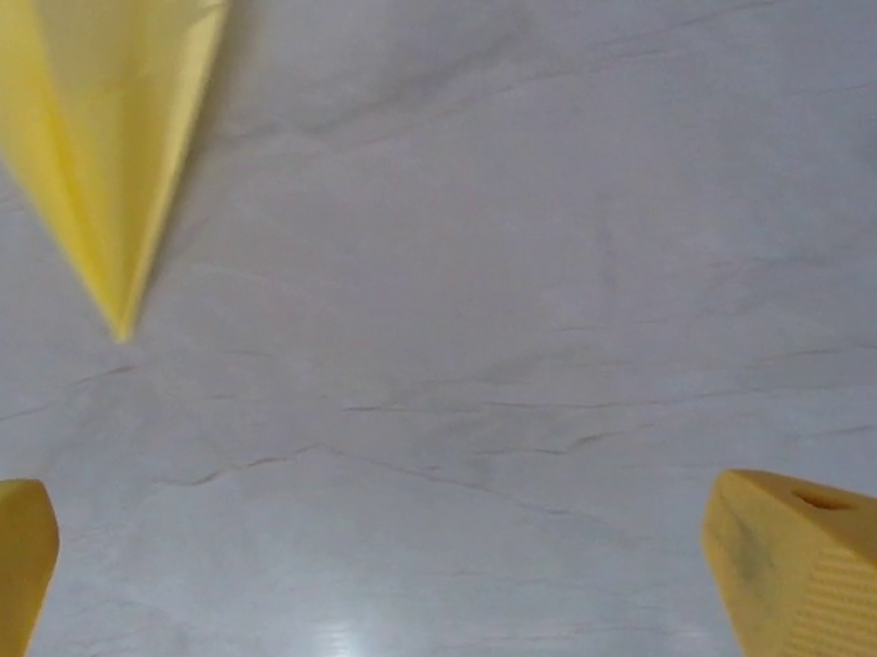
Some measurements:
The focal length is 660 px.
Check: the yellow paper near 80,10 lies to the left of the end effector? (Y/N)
Y

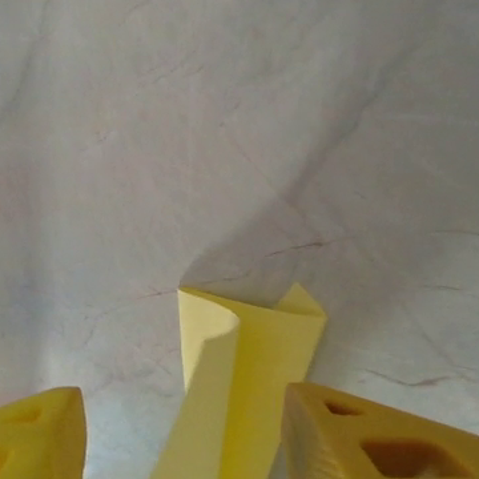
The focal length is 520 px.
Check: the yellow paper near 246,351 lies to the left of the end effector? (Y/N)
N

